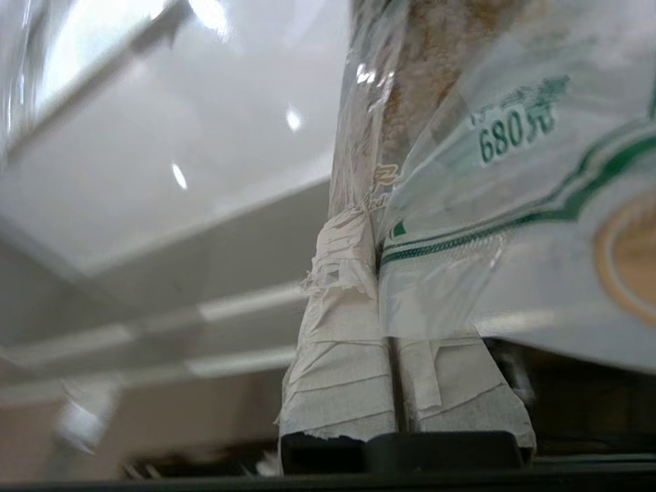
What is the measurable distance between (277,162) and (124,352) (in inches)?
11.13

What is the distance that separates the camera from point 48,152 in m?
0.553

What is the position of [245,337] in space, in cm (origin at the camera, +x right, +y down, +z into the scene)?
(-7.6, 8.3, 40.5)

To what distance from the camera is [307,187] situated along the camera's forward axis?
501 millimetres

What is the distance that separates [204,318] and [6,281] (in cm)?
46.0

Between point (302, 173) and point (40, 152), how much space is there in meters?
0.342

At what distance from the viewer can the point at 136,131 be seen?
0.493m

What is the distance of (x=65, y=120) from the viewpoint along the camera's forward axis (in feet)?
1.659

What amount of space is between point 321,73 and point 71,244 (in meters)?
0.530

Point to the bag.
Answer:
(554, 171)

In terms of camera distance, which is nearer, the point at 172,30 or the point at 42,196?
the point at 172,30

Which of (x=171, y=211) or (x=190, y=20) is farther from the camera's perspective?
(x=171, y=211)

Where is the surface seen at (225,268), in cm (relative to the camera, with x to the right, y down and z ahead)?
(-11.4, 2.4, 48.8)

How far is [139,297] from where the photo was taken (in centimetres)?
56.2

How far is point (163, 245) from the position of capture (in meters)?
0.642

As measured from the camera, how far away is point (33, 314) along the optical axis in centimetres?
73.2

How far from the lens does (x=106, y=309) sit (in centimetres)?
59.9

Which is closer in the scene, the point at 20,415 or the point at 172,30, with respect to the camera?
the point at 172,30
